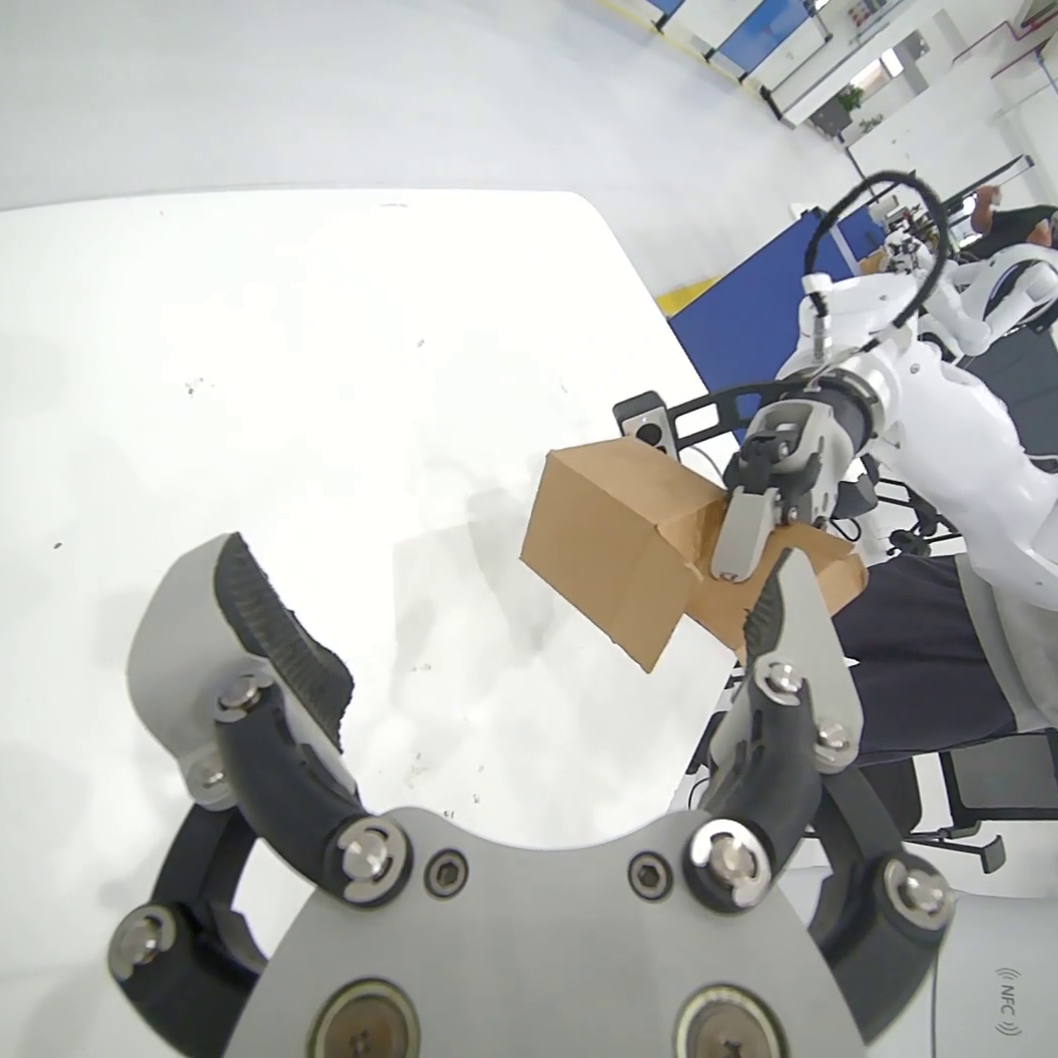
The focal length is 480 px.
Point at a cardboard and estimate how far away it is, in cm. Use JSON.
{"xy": [623, 530], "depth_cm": 24.7}
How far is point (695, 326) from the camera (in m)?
1.46
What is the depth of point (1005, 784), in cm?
133.5
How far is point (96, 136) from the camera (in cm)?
87.0
